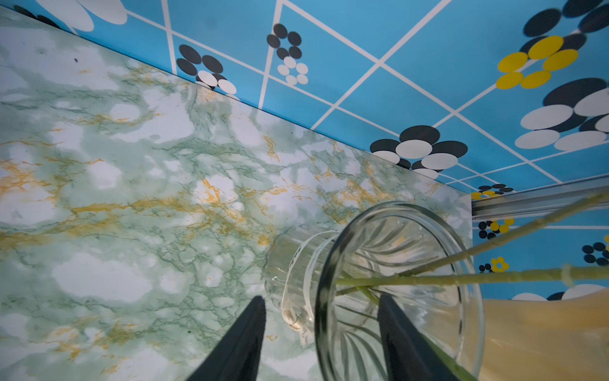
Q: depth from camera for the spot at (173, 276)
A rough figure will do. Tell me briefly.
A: It's roughly 24cm from the lens.
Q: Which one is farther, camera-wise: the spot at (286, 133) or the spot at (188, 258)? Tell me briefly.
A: It's the spot at (286, 133).
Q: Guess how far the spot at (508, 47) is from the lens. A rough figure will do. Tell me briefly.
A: The depth is 19cm.
